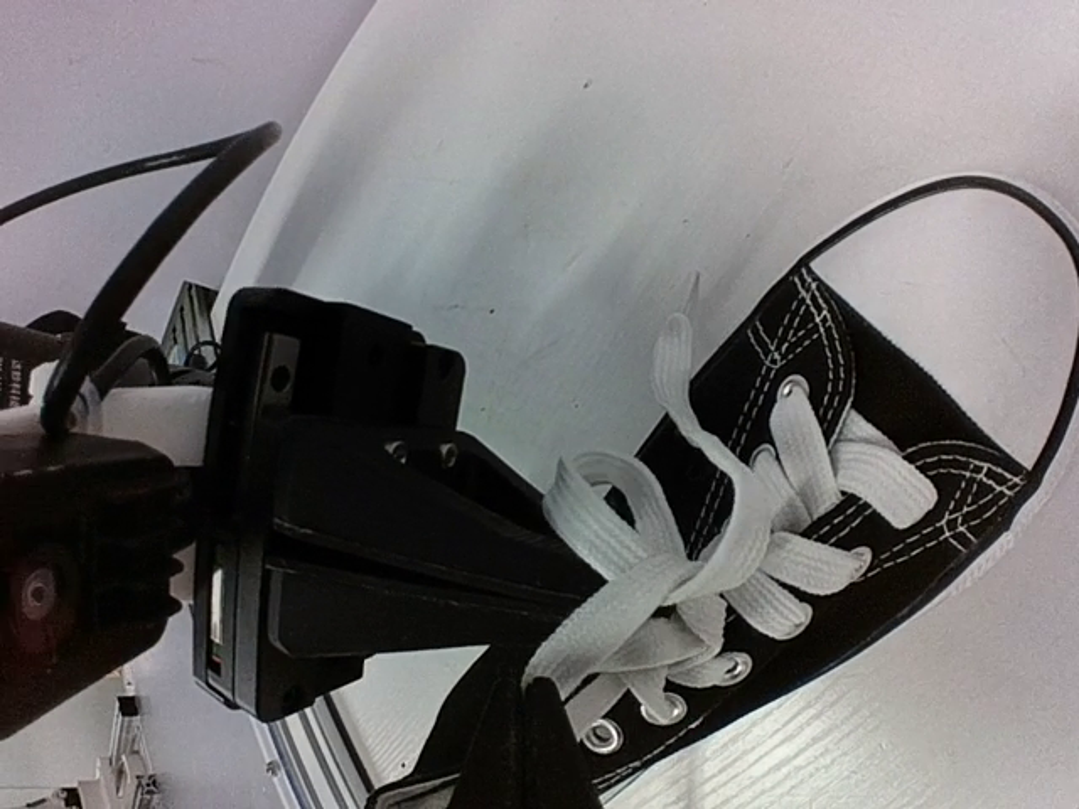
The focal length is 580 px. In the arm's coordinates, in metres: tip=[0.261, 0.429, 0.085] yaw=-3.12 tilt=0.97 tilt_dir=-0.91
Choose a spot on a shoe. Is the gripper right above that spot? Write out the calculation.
Shoe: at (867, 445)
Spot straight below the gripper: (566, 688)
Error right in the image ≈ 0.052 m
Error up in the image ≈ 0.044 m
Image right, in the arm's axes = (cos(yaw), sin(yaw)) = (cos(-3.12), sin(-3.12)) = (-1.000, -0.022)
Image up, in the arm's axes = (-sin(yaw), cos(yaw)) = (0.022, -1.000)
Move = error right * image right + error up * image up = 0.052 * (-1.000, -0.022) + 0.044 * (0.022, -1.000) = (-0.051, -0.045) m
Target = tip + move = (0.261, 0.429) + (-0.051, -0.045) = (0.210, 0.384) m
Distance to move = sqrt((-0.051)^2 + (-0.045)^2) = 0.068 m
Lined up (within 0.02 m)? 0.068 >= 0.02, so no
